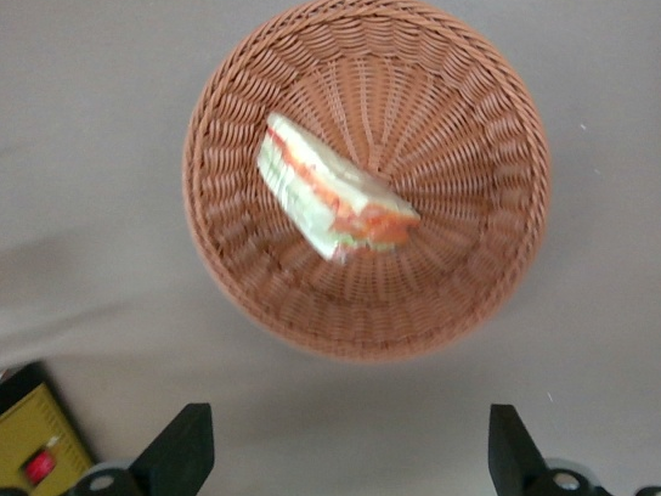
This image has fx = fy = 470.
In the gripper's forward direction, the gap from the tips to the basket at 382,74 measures 25.7 cm.
